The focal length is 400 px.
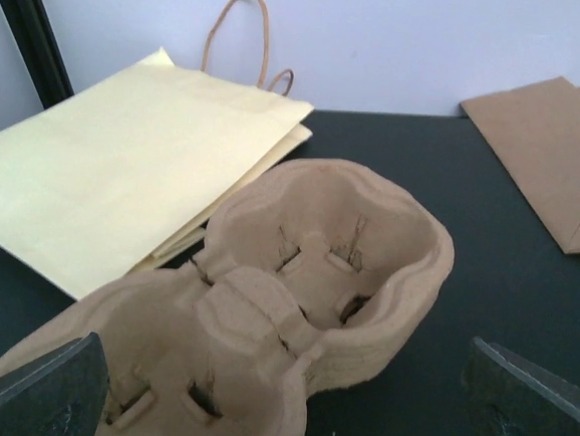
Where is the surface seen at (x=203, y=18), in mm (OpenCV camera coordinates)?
(-95, -218, 432)

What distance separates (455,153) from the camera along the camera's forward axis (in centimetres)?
40.3

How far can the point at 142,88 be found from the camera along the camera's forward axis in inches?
15.41

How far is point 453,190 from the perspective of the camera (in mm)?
356

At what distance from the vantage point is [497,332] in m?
0.245

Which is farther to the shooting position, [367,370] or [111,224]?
[111,224]

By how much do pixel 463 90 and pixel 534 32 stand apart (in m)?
0.088

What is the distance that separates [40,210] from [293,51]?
314 millimetres

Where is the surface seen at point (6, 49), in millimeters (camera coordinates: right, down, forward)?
(-300, -178, 411)

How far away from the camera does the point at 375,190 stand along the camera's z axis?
21.0 cm

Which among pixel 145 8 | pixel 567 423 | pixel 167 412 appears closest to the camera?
pixel 567 423

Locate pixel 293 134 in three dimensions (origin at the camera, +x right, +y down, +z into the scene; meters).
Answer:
(0.003, -0.080, 0.381)

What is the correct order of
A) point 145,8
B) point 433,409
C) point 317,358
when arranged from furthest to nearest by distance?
1. point 145,8
2. point 433,409
3. point 317,358

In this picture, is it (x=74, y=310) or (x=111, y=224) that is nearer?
(x=74, y=310)

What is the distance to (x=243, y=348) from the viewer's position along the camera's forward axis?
0.477 ft

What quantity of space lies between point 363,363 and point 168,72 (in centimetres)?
37.3

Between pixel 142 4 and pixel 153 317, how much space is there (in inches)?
15.22

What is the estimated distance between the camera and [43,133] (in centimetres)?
33.6

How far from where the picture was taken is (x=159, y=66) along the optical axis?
42.9 cm

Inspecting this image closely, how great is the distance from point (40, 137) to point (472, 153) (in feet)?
1.332

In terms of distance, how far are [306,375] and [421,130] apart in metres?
0.363

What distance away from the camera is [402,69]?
1.525ft

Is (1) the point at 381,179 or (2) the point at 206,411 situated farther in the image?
(1) the point at 381,179
